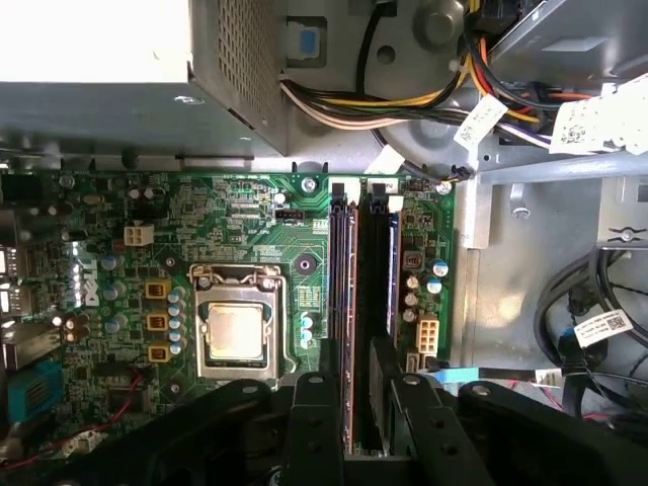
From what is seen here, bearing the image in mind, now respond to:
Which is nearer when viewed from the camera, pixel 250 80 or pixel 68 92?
pixel 68 92

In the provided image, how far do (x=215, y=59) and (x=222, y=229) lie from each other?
14.1cm

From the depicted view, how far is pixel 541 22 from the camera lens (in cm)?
13.1

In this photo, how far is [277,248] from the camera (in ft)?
0.722

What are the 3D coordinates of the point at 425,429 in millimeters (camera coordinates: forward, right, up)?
(82, 21, -37)

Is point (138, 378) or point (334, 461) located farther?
point (138, 378)

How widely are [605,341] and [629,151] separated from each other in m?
0.159

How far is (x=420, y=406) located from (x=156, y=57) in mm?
93

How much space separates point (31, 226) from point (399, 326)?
203 millimetres

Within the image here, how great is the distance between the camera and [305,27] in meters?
0.213

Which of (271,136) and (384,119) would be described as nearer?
(271,136)

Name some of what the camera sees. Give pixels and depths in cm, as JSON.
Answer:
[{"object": "square silver processor", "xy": [235, 332], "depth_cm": 22.1}, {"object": "green motherboard", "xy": [254, 228], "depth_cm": 21.9}]

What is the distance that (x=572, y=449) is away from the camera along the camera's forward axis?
3.05 inches

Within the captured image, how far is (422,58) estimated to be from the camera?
0.707 feet

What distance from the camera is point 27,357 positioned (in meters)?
0.208

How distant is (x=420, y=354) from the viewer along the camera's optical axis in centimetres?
21.8

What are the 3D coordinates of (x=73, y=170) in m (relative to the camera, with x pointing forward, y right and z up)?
(0.218, -0.138, 0.042)

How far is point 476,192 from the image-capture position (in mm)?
219
